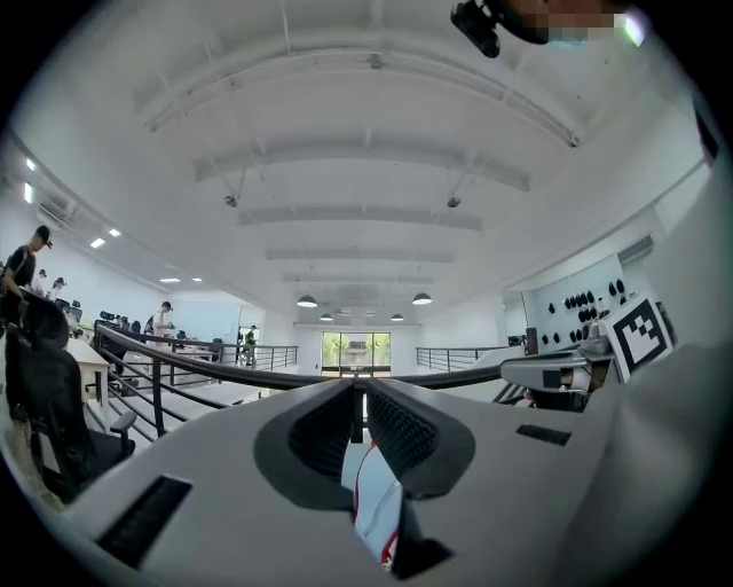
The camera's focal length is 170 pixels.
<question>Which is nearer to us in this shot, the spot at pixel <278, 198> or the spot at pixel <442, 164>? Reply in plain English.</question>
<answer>Between the spot at pixel <278, 198> and the spot at pixel <442, 164>, the lens is nearest to the spot at pixel <442, 164>.</answer>
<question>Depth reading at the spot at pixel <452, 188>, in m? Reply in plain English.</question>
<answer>The depth at the spot at pixel <452, 188> is 2.8 m.</answer>
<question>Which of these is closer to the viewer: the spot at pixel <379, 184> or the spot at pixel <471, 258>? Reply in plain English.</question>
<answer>In the comparison between the spot at pixel <379, 184> and the spot at pixel <471, 258>, the closer to the camera is the spot at pixel <379, 184>.</answer>
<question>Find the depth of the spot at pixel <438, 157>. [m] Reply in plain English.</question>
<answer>The spot at pixel <438, 157> has a depth from the camera of 2.1 m.</answer>
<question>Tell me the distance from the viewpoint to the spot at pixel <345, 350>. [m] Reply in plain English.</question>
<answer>The distance from the camera to the spot at pixel <345, 350> is 7.7 m.</answer>
